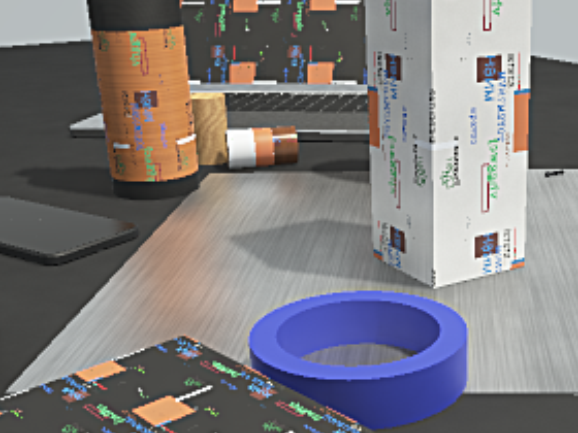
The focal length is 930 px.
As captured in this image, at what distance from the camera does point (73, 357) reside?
1.574ft

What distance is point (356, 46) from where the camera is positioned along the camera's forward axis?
1.148 metres

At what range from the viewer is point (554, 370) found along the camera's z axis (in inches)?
16.80

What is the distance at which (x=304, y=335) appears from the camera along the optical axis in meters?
0.459

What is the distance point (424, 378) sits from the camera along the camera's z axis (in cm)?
38.7

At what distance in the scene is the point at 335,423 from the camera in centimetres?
35.6

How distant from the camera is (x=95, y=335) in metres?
0.506

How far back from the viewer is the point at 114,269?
0.608 meters

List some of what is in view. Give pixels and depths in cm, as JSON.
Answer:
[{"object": "phone", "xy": [27, 229], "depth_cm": 67.3}, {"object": "cylinder", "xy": [209, 126], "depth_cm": 85.7}]
